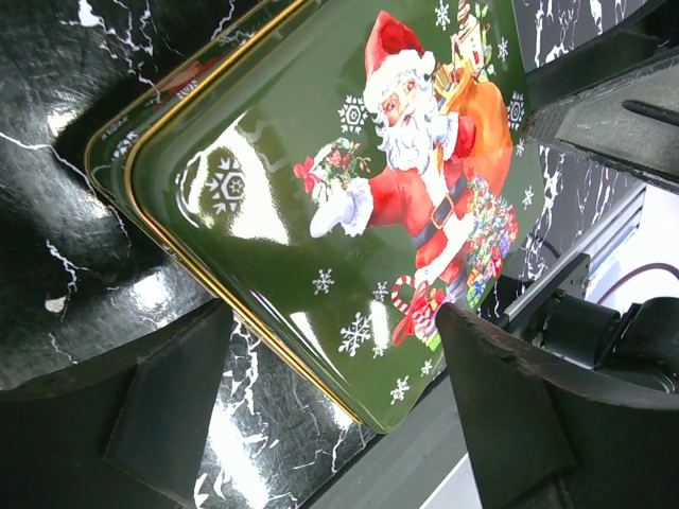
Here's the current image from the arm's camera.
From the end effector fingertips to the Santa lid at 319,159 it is 5.6 centimetres.
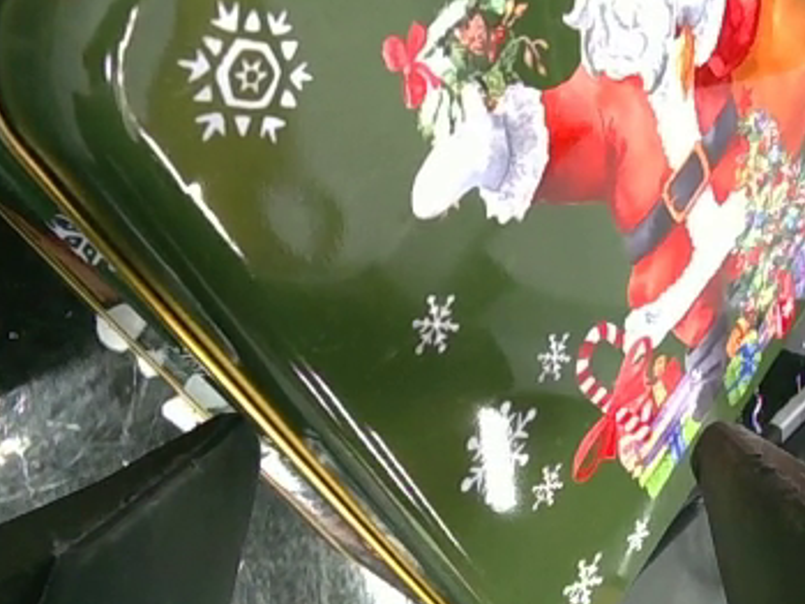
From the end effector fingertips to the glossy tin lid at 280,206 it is 6.4 centimetres.
